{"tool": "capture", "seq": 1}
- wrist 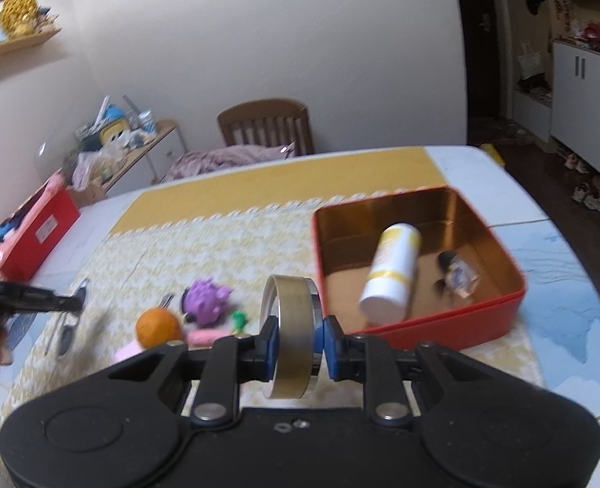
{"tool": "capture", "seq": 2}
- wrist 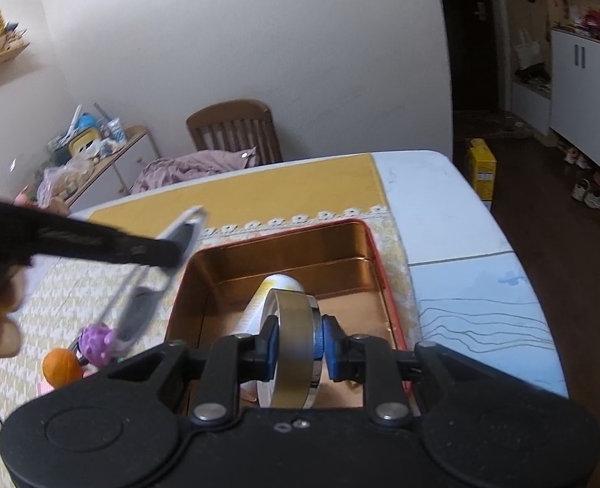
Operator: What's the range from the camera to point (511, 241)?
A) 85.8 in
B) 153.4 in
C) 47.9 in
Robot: C) 47.9 in
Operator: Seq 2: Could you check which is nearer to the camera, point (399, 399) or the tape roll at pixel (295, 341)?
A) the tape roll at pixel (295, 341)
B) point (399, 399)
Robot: B) point (399, 399)
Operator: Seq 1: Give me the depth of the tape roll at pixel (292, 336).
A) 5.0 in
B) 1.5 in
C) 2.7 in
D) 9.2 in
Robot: A) 5.0 in
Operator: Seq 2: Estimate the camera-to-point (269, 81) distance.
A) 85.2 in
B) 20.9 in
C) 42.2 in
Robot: C) 42.2 in
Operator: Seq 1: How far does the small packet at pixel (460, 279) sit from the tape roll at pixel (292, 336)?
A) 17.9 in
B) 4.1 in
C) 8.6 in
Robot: C) 8.6 in
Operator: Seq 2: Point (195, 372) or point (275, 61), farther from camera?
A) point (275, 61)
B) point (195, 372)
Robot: A) point (275, 61)
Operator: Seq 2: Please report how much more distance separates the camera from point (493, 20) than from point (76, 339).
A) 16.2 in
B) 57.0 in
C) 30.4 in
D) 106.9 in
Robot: B) 57.0 in
